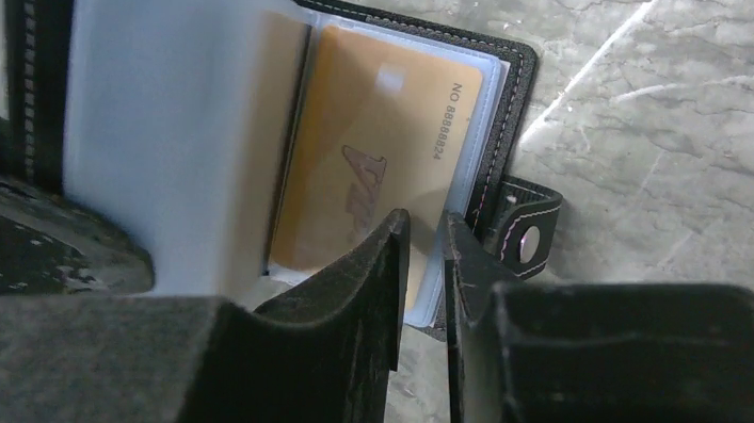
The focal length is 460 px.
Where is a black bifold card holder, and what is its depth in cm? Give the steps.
Location: (180, 61)
Opposite edges: (8, 70), (552, 231)
Apparent span = √((552 − 8)² + (231 − 70)²) = 567 px
Actual span ≈ 13.5 cm
Depth = focal length × actual span ÷ apparent span = 460 × 13.5 ÷ 567 = 11.0 cm
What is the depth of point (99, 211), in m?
0.108
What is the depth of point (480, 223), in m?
0.152
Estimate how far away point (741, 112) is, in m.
0.121
